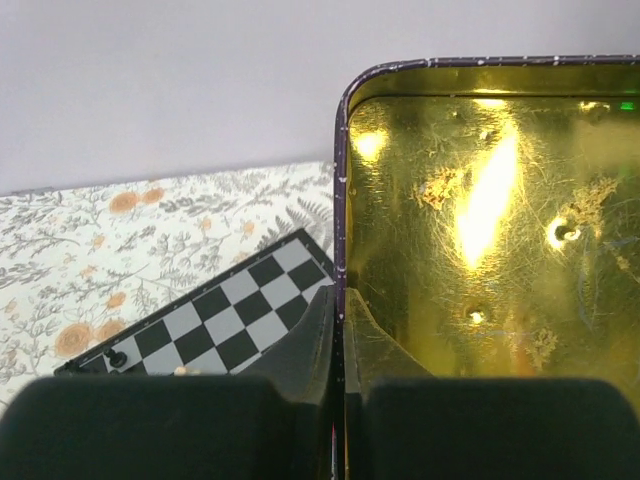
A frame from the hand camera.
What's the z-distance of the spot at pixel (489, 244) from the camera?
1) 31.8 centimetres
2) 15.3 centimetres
2) 15.3 centimetres
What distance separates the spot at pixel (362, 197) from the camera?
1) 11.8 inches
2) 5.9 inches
2) 5.9 inches
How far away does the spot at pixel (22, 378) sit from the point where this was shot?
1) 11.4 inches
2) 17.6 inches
2) 17.6 inches
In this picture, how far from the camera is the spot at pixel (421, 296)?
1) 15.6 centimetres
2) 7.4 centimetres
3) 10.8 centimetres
1) 15.6 centimetres
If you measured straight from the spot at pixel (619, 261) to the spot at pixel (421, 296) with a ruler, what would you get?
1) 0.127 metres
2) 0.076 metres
2) 0.076 metres
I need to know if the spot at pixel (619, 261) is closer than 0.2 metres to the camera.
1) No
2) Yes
2) Yes
